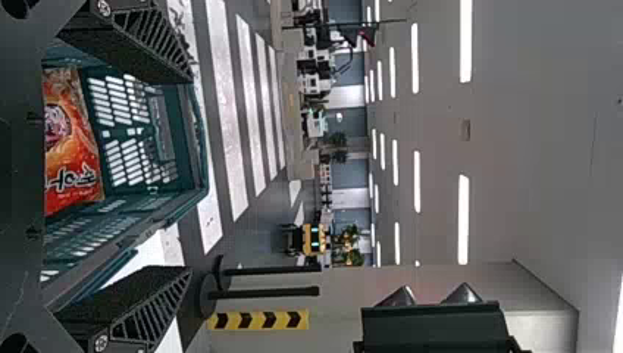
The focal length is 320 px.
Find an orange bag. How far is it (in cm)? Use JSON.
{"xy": [69, 144], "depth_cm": 34.5}
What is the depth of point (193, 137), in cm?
44.5
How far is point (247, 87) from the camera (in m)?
4.004
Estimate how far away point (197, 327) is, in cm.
231.8
